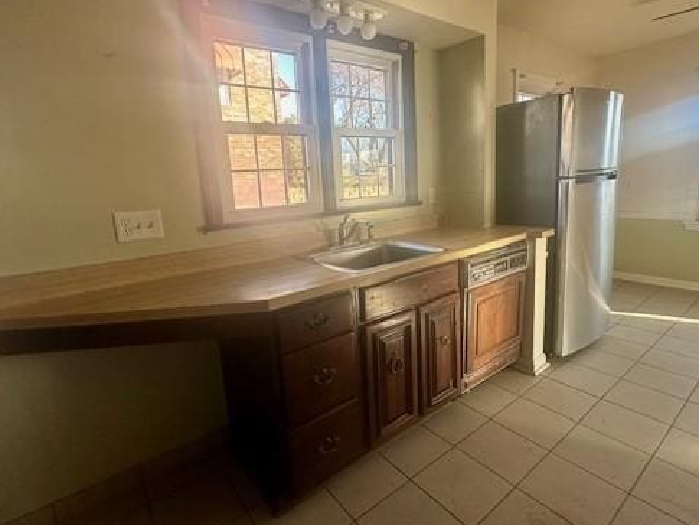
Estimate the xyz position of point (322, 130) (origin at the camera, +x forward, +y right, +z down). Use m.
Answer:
(2.03, -0.16, -0.75)

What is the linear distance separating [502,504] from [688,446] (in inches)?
39.2

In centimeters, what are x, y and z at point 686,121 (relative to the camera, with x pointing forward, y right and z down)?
(353, 330, -139)

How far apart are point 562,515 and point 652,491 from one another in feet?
1.37

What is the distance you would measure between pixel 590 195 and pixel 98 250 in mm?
2732

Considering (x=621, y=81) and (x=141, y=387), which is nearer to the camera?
(x=141, y=387)

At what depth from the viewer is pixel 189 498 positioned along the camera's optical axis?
5.28 ft

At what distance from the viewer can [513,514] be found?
4.78 feet

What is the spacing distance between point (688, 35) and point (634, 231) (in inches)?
75.7

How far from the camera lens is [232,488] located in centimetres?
165

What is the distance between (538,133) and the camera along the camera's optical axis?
2.26m

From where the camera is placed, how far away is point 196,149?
1635 millimetres

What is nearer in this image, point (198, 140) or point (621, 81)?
point (198, 140)

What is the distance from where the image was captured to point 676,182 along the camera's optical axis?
3673 mm

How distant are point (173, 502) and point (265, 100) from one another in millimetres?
1898

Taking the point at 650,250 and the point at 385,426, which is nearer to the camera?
the point at 385,426

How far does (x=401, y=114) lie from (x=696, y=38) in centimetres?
325

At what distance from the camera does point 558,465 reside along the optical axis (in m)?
1.67

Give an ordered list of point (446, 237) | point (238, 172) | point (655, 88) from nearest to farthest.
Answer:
point (238, 172) < point (446, 237) < point (655, 88)

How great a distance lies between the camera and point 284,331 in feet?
4.30

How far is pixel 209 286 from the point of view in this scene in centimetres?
145

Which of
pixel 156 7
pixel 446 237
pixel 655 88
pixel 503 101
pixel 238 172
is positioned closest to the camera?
pixel 156 7

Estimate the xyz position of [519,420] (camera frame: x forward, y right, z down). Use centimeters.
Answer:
(198, 89, 82)
